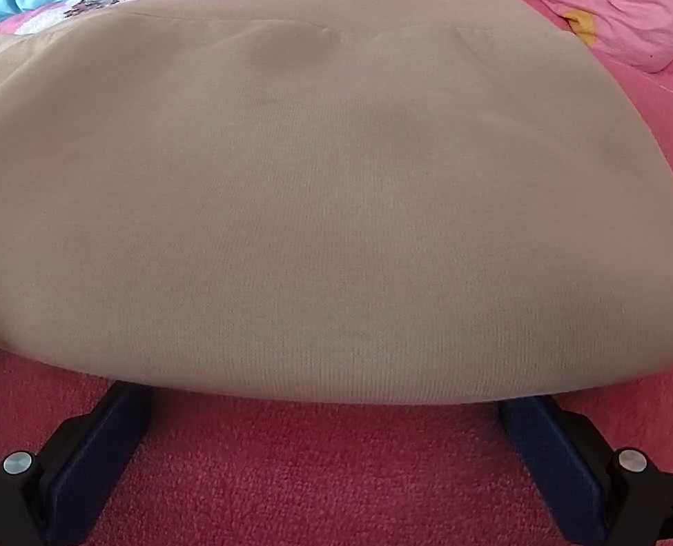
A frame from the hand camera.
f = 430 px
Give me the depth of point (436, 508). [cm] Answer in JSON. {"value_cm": 10.0}
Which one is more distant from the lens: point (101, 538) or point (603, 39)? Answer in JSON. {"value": "point (603, 39)"}
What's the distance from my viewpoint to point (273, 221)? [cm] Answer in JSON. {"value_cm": 10.8}
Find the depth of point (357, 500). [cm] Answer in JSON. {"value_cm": 10.2}
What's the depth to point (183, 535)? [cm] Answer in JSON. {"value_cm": 9.3}
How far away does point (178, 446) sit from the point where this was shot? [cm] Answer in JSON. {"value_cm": 10.7}
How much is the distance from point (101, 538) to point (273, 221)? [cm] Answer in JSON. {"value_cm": 10.3}
